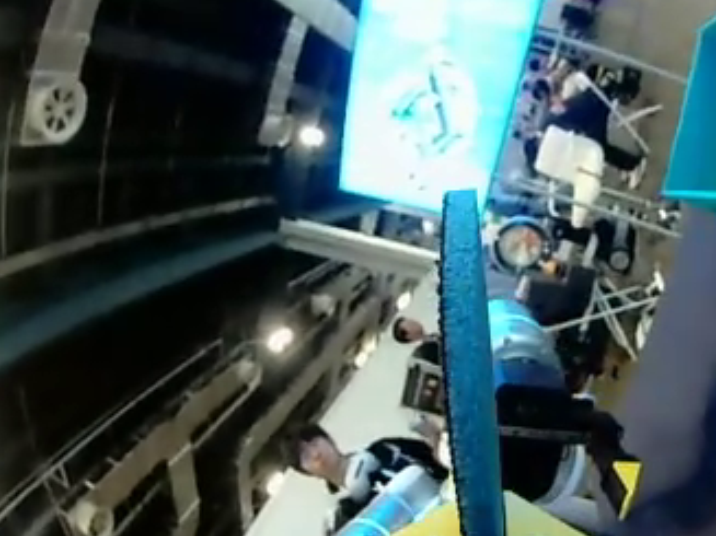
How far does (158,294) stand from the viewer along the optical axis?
188.31 inches

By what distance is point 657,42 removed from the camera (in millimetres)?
3236

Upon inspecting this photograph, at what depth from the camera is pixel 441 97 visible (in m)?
1.636

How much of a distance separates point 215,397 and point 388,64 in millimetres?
4980

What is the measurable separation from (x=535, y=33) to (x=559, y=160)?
1.404m

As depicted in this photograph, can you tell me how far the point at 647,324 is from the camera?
2405 mm

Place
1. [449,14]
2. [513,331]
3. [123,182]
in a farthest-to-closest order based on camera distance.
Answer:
1. [123,182]
2. [449,14]
3. [513,331]

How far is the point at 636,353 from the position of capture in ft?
8.139

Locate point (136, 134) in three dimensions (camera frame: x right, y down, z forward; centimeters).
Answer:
(-240.3, -141.7, 434.0)

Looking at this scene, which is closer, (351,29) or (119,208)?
(119,208)

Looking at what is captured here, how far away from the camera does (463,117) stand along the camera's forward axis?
1.653 meters

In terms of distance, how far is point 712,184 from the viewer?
0.535 m

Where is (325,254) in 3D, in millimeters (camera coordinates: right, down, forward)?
(-463, -186, 6451)

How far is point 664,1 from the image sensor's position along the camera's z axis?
3195mm

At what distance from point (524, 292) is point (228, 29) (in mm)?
4663

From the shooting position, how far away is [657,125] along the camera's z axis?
3.012 m

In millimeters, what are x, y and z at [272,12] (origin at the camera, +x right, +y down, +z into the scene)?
(-1352, -3377, 5443)

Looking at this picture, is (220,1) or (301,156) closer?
(220,1)

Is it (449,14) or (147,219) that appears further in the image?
(147,219)

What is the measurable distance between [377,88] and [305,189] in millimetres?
5035

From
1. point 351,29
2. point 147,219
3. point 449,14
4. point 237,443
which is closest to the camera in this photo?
point 449,14

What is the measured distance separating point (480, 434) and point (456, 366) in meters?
0.013

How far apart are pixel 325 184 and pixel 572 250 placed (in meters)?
4.193
